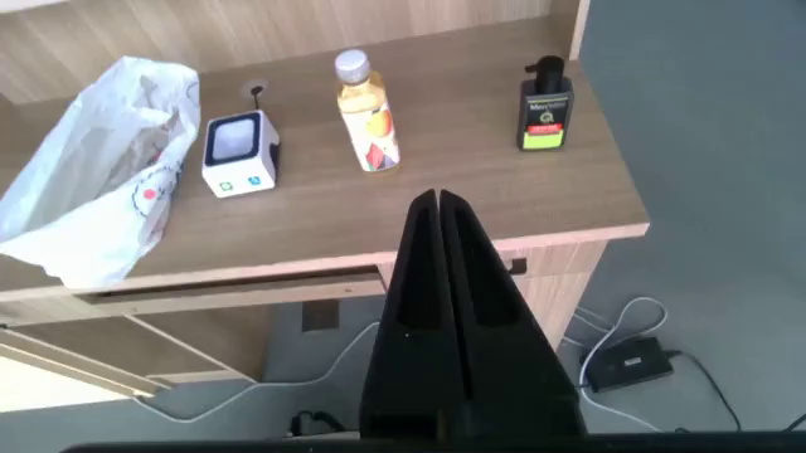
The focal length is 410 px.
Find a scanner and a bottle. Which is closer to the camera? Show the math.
Scanner: pixel (238, 155), depth ≈ 60.6 cm
Bottle: pixel (365, 111), depth ≈ 51.6 cm
Depths: 51.6 < 60.6
Closer: bottle
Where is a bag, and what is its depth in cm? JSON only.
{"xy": [107, 157], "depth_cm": 64.0}
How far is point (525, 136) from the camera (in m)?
0.57
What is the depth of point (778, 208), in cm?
129.2
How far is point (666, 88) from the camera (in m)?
1.63
